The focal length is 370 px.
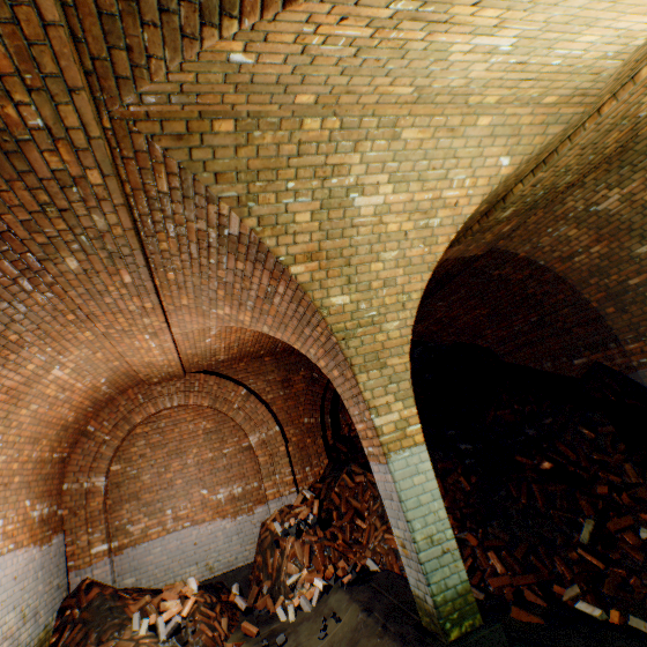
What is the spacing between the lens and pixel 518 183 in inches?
176

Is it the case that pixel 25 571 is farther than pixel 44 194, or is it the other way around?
pixel 25 571

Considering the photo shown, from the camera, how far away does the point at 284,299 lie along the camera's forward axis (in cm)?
388

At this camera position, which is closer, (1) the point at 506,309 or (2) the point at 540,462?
(2) the point at 540,462

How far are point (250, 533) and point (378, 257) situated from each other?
280 inches

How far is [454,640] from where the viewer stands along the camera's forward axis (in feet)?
10.7

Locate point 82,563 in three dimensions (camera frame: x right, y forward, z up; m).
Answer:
(-4.52, 6.66, -4.49)

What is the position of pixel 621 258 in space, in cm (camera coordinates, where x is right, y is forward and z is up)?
(438, 566, 96)

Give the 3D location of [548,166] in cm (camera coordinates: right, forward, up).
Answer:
(241, 412, 168)

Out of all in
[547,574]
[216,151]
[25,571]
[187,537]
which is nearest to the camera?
[216,151]

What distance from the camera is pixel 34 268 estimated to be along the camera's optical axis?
3267mm

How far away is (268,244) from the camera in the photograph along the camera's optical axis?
321 centimetres

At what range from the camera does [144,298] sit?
4222 mm

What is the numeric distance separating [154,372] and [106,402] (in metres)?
1.40

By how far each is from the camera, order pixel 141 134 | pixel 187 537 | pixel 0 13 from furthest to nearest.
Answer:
1. pixel 187 537
2. pixel 141 134
3. pixel 0 13

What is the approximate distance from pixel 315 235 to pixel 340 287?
1.92 ft

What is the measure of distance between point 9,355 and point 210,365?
14.6 feet

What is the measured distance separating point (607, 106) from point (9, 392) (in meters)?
7.13

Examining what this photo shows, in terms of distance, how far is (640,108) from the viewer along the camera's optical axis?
11.8ft

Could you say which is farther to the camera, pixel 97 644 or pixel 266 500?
pixel 266 500

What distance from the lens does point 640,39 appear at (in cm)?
242

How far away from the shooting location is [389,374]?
3.93 metres

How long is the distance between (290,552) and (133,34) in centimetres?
729
